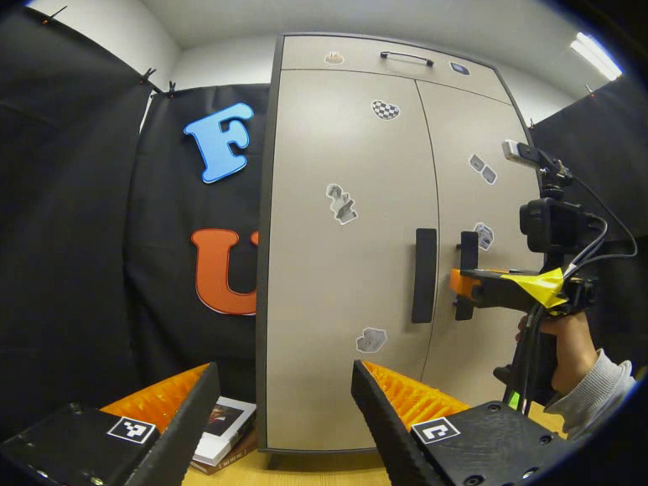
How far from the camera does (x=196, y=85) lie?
3.273 feet

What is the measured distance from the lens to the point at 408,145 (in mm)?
381

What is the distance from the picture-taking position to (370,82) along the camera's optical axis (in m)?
0.39

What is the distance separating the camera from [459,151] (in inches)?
15.14

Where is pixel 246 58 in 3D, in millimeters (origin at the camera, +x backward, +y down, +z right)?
(-1056, -1123, -371)

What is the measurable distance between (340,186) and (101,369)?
840 millimetres

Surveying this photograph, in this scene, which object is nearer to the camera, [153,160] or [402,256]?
[402,256]

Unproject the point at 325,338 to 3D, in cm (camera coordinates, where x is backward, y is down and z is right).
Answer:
(-35.3, 15.1, 0.5)

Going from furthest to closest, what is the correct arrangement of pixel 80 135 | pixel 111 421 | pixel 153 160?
pixel 153 160 > pixel 80 135 > pixel 111 421

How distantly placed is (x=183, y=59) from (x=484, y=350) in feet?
6.87

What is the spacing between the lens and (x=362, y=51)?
0.40 m

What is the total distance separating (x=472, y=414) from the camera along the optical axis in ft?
0.22

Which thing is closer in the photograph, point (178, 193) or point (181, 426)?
point (181, 426)

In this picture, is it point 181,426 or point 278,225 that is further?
point 278,225

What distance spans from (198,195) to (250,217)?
0.678ft

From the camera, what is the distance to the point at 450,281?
0.36 m

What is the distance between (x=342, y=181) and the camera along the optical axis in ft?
1.21

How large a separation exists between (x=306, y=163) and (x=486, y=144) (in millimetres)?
331

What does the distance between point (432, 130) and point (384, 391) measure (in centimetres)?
43.1

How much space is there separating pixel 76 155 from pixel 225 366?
35.06 inches

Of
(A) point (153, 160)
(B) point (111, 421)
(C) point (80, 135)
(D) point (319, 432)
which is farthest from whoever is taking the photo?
(A) point (153, 160)

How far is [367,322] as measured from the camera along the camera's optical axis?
1.175 feet

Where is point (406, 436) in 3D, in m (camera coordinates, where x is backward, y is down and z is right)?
(-0.066, 0.074, 0.031)
